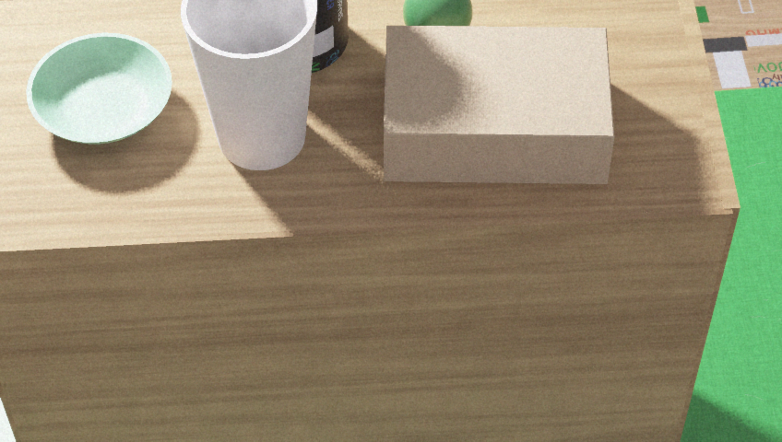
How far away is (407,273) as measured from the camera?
1.034 meters

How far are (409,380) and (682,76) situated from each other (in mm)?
260

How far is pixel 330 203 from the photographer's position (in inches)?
39.80

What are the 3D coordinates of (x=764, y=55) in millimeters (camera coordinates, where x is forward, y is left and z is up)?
(2794, -594, 263)

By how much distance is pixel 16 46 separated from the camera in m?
1.084

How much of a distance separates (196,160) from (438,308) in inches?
6.74

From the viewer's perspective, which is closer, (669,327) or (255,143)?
(255,143)

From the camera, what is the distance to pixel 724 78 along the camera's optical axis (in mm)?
2765

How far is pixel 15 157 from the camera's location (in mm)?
1032

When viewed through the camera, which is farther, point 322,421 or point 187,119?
point 322,421

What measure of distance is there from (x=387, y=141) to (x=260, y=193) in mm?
83

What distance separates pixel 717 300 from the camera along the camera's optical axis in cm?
151.5

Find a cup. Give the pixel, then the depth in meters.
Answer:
(254, 84), 0.951 meters

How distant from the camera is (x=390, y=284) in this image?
40.99 inches

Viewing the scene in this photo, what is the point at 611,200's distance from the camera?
1.011m

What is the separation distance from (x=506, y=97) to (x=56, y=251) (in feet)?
0.886

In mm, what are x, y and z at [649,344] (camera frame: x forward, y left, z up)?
(1113, -164, -79)
